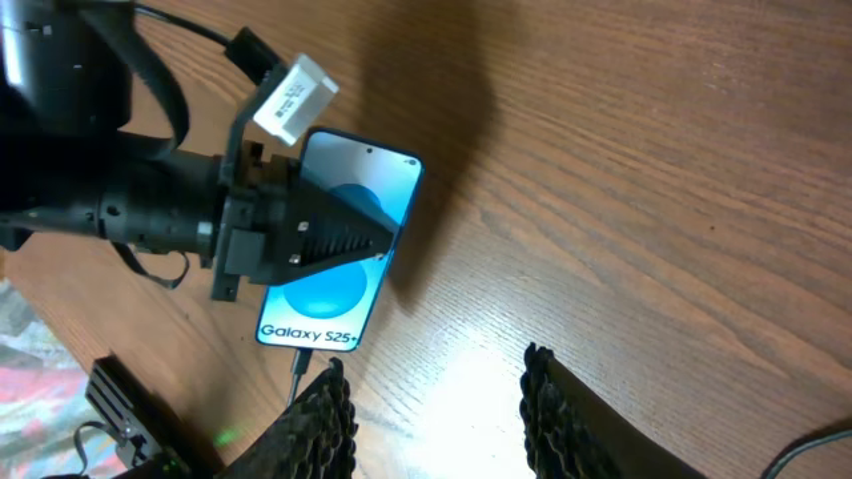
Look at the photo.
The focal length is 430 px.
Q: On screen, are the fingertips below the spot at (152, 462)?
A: No.
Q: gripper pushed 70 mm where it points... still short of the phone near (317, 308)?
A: yes
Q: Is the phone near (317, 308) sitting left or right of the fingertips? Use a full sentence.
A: To center on the phone near (317, 308), the arm must translate left.
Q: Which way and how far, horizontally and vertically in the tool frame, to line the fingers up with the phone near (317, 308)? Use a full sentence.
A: Aligning the claw with the phone near (317, 308) in the gripper frame takes 72 mm to the left and 94 mm down.
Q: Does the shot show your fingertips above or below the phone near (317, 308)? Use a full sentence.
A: The fingertips appear below the phone near (317, 308) in the shot.
